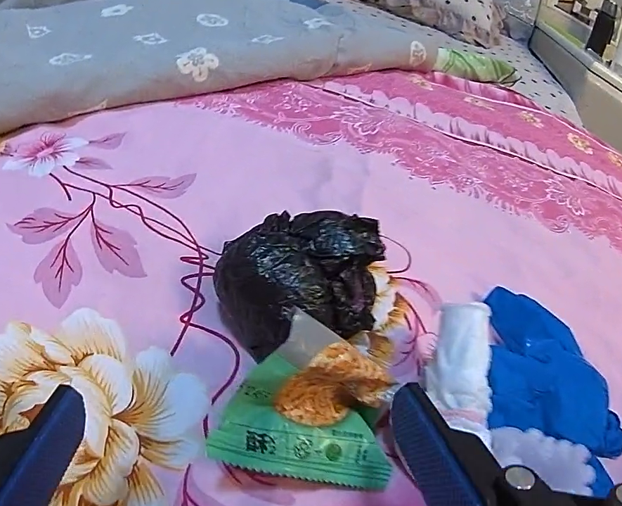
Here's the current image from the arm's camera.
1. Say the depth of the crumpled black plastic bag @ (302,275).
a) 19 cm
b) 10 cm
a) 19 cm
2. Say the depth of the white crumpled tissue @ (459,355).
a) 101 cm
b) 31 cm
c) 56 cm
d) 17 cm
d) 17 cm
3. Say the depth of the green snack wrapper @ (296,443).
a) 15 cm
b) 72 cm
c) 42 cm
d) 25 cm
a) 15 cm
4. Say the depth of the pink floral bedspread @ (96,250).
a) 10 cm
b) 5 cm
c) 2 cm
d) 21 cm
d) 21 cm
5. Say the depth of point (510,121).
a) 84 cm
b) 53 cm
b) 53 cm
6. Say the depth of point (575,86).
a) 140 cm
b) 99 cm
b) 99 cm
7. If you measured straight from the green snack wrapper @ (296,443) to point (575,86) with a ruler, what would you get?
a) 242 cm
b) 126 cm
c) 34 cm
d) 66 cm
b) 126 cm
